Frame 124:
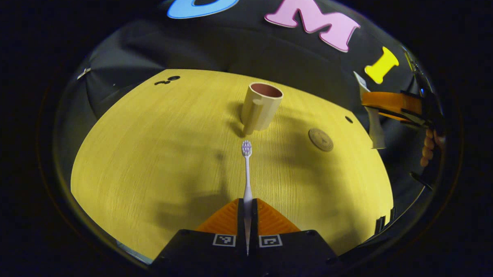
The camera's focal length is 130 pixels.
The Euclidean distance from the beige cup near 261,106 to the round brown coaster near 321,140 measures 24.0 centimeters.
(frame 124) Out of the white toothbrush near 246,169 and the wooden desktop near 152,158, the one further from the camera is the wooden desktop.
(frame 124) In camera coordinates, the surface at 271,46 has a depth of 37.4 centimeters.
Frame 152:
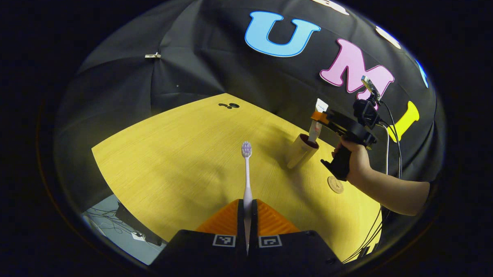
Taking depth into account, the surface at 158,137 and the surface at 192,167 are 15.0 centimeters apart.
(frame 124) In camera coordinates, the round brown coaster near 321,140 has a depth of 34.6 centimeters.
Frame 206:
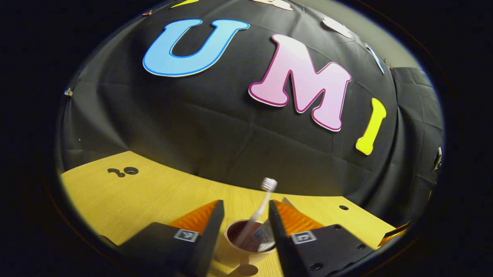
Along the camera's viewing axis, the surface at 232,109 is 34.8 centimeters out.
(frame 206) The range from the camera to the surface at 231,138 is 37.5 centimeters.
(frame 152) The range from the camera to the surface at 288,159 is 38.7 centimeters.
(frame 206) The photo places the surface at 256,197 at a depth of 40.5 centimeters.
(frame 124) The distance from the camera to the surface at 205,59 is 45.3 centimeters.
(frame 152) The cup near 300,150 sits 34.3 centimeters from the camera.
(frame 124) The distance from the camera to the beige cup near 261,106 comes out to 22.6 centimeters.
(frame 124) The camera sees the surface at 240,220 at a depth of 8.4 centimeters.
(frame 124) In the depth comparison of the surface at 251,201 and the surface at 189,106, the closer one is the surface at 251,201.
